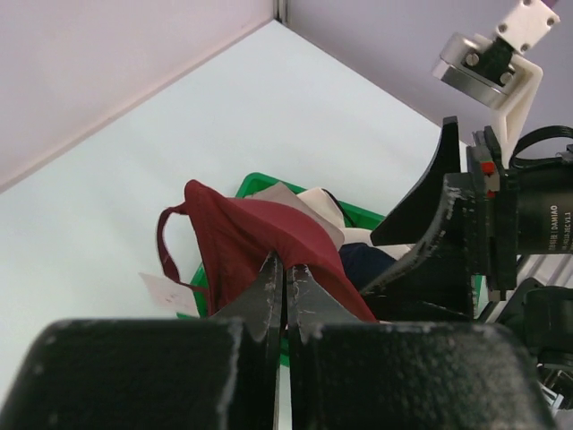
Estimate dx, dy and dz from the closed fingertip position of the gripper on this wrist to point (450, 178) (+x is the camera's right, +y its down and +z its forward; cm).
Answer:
(8.3, -3.7, 2.6)

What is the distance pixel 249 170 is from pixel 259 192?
0.098 metres

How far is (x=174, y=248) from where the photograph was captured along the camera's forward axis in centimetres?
55.3

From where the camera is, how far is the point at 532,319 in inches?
16.17

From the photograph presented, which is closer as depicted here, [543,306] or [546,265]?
[543,306]

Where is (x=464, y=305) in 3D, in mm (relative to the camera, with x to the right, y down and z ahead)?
(102, 51, 203)

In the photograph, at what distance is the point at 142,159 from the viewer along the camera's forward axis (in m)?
0.628

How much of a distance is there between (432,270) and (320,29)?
739mm

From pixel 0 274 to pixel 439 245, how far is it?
62.8 centimetres

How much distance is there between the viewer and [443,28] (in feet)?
1.934

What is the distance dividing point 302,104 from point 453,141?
1.555 feet

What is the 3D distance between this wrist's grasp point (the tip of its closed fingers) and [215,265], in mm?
30

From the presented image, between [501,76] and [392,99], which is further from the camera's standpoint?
[392,99]

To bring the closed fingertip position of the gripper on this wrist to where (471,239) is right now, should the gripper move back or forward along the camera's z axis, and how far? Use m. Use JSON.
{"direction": "forward", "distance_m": 0.028}

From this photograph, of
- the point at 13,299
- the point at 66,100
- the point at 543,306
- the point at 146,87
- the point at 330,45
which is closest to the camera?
the point at 543,306

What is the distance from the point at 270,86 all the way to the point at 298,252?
65.0 cm

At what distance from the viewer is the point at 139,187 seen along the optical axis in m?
0.603

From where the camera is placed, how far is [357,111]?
0.693 metres

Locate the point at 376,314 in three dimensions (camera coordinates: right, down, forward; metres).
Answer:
(0.059, 0.066, 0.237)

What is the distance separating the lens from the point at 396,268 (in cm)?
21.6

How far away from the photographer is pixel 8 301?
51.2 centimetres

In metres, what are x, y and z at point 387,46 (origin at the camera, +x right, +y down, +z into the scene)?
(0.194, -0.341, 0.689)

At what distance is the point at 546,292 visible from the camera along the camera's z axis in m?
0.411

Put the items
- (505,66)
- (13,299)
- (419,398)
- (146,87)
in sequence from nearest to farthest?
(419,398)
(505,66)
(13,299)
(146,87)

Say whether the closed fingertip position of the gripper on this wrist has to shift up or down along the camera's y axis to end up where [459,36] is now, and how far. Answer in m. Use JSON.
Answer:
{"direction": "up", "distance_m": 0.111}

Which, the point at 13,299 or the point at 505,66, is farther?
the point at 13,299

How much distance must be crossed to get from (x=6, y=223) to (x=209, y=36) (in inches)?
20.33
